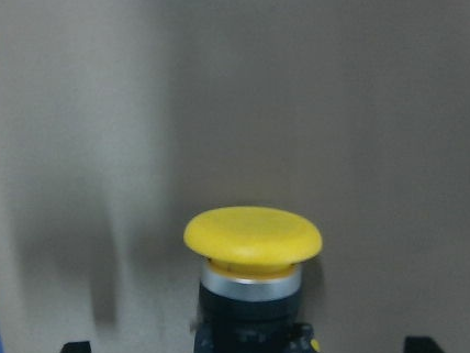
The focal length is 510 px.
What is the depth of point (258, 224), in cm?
14.8
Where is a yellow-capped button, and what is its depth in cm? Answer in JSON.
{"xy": [263, 238], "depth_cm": 14.0}
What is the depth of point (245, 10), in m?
0.17
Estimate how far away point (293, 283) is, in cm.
14.4
